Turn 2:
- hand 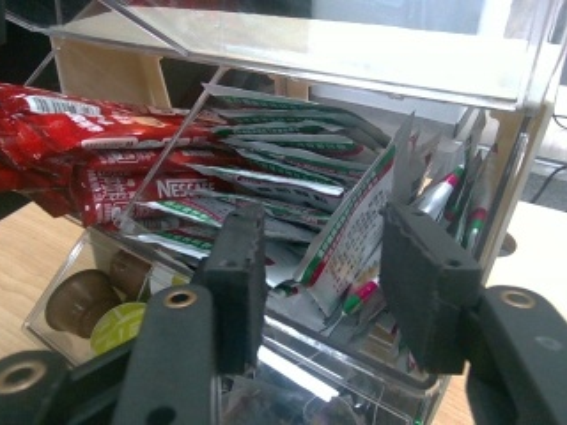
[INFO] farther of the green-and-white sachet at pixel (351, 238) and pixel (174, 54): pixel (174, 54)
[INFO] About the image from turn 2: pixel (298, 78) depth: 15.2 centimeters
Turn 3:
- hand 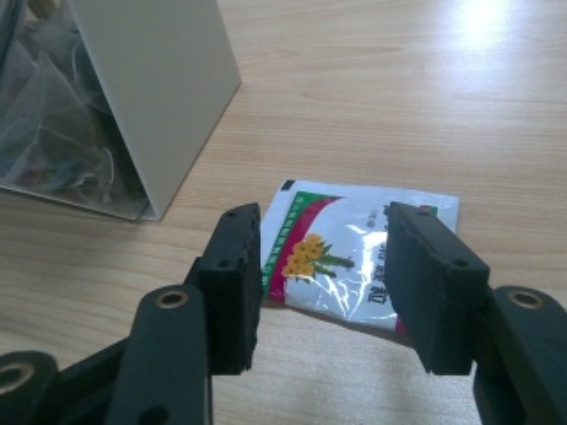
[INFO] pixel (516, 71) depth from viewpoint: 21.8 centimeters
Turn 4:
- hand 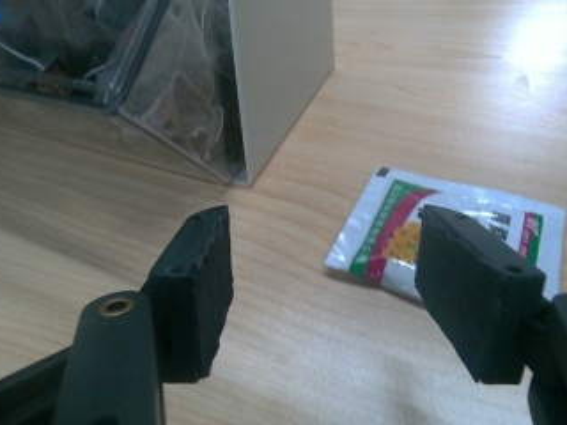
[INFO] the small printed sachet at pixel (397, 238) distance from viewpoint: 15.8 centimeters
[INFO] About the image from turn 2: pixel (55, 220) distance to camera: 49.6 centimeters
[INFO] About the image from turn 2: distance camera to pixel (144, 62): 29.0 centimeters
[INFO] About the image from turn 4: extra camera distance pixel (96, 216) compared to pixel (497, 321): 14.0 centimeters
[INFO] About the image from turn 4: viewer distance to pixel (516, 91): 22.6 centimeters
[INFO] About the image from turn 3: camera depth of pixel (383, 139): 20.6 centimeters
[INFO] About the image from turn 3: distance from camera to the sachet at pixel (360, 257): 15.4 centimeters
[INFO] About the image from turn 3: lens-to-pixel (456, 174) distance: 18.1 centimeters
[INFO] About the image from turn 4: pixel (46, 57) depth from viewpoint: 16.6 centimeters
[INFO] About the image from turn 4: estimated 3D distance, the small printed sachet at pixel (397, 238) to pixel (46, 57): 16.7 centimeters
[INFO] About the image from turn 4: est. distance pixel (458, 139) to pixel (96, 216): 19.9 centimeters
